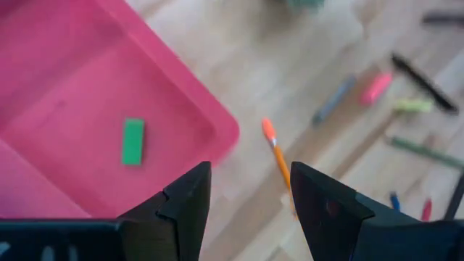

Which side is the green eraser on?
Left
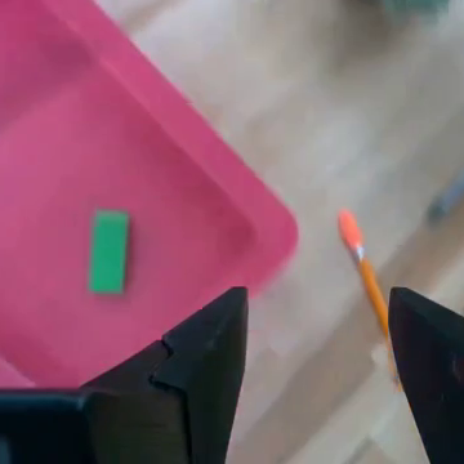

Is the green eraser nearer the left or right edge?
Left
